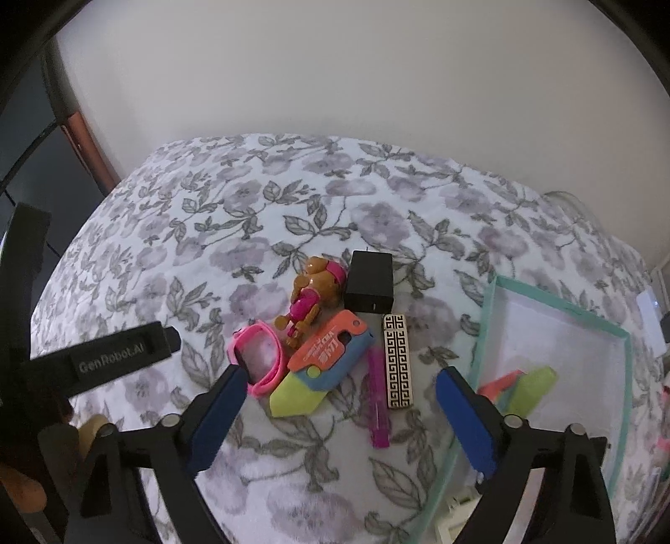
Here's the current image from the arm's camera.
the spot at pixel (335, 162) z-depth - 35.9 centimeters
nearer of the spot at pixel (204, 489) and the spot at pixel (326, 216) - The spot at pixel (204, 489)
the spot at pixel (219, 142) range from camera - 45.9 centimeters
